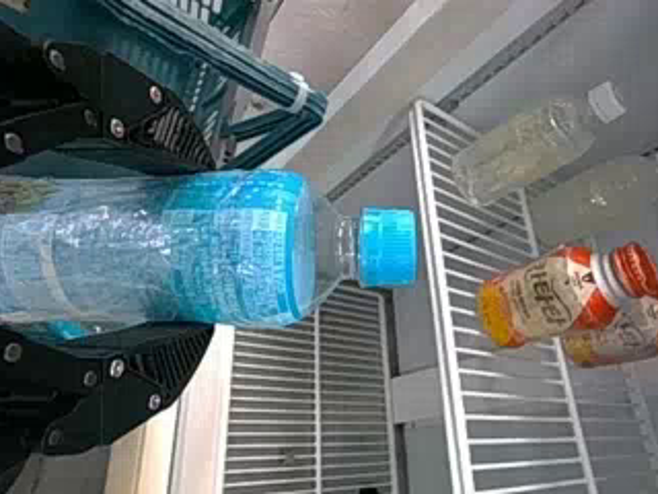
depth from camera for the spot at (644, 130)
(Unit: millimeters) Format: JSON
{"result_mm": 508}
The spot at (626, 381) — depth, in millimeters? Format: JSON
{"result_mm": 511}
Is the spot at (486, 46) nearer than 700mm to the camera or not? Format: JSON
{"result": true}
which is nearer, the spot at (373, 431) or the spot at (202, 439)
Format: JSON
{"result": "spot at (202, 439)"}
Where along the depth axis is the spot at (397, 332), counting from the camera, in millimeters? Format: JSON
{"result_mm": 921}
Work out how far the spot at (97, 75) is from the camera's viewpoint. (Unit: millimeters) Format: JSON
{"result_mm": 129}
